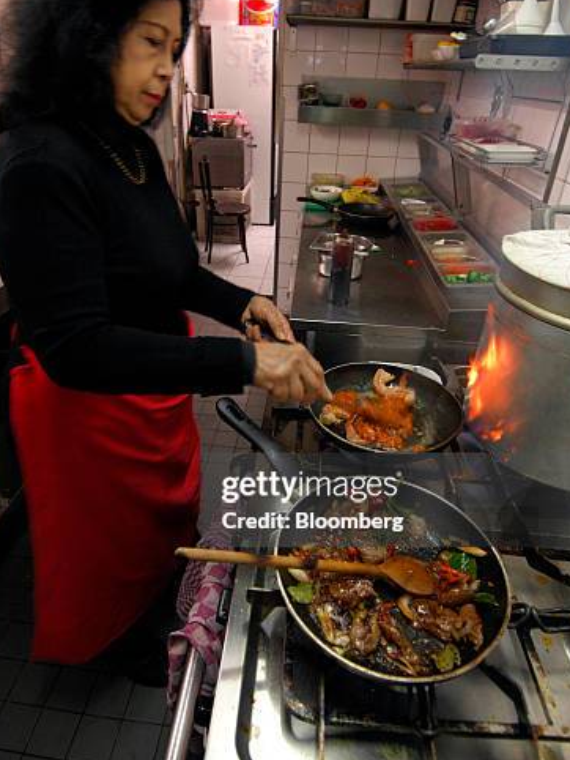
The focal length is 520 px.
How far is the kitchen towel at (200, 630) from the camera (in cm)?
79.8
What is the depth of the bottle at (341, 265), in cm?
182.8
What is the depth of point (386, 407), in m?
1.159
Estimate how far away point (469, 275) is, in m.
1.717
